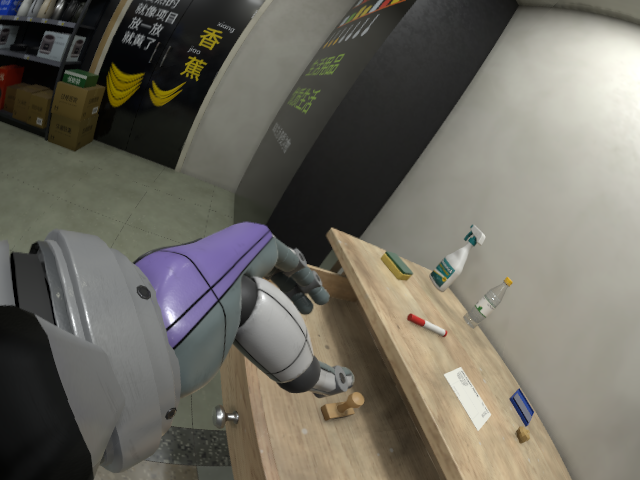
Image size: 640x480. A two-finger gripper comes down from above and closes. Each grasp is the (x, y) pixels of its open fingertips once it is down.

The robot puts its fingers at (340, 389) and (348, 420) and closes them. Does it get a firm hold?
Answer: Yes

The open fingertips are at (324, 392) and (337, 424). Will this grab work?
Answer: No

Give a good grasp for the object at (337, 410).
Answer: [[344, 393], [354, 416]]

